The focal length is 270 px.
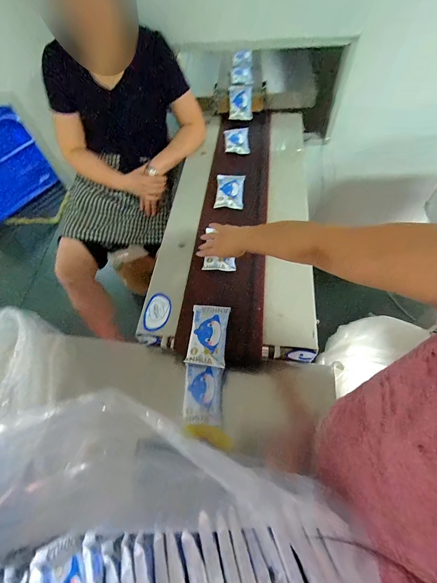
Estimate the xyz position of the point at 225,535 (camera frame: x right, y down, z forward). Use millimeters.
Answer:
(8, 313, 346)

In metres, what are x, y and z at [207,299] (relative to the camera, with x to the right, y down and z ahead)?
(-0.029, 0.021, 0.714)

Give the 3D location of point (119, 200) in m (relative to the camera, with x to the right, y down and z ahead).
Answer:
(-0.359, -0.329, 0.976)

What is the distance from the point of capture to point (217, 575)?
321 mm

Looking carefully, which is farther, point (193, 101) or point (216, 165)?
point (216, 165)

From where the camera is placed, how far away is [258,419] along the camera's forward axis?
0.87m

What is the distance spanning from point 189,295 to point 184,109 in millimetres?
653

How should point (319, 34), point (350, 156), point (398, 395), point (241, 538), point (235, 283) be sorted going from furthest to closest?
point (350, 156)
point (319, 34)
point (235, 283)
point (241, 538)
point (398, 395)

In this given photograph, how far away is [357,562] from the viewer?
31.3 cm

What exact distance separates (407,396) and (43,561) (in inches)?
16.28

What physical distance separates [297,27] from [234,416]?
3.850 ft

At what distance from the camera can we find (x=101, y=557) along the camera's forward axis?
33.8 cm

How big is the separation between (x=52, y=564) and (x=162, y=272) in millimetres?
645

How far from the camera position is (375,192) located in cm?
127.6

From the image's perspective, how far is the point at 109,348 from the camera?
73.9 centimetres

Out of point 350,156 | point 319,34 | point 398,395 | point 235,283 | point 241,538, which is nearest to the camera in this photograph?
point 398,395

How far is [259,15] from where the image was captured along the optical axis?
744mm

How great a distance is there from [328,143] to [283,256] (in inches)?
34.05

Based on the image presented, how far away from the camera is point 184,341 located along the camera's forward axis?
703 millimetres

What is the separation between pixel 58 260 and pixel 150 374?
0.53 m

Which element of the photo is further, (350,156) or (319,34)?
(350,156)

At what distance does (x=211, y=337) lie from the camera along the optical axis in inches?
23.29

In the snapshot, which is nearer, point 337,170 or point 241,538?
point 241,538
